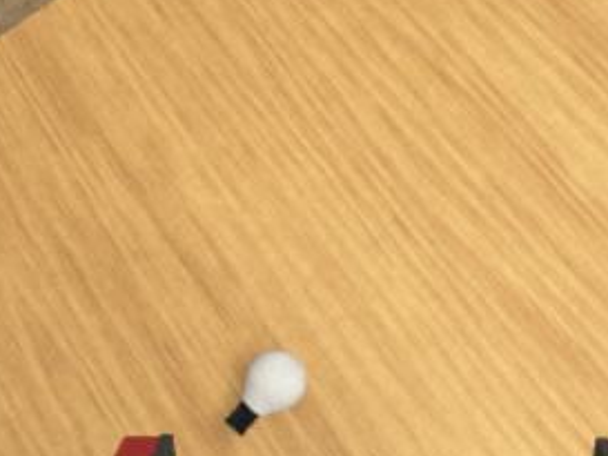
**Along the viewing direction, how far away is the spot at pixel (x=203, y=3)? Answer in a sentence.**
The distance from the camera to the spot at pixel (x=203, y=3) is 20.0 inches.

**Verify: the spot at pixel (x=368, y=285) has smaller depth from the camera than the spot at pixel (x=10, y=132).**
yes

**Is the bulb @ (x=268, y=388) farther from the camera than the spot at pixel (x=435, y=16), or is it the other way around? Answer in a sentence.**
When the bulb @ (x=268, y=388) and the spot at pixel (x=435, y=16) are compared by camera distance, the farther is the spot at pixel (x=435, y=16).

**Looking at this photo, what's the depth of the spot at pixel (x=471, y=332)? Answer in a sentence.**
The spot at pixel (x=471, y=332) lies at roughly 16.4 inches from the camera.

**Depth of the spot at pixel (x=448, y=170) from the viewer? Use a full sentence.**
The distance between the camera and the spot at pixel (x=448, y=170) comes out to 17.6 inches.

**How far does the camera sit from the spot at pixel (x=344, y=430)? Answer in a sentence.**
Along the camera's viewing axis, the spot at pixel (x=344, y=430) is 16.2 inches out.

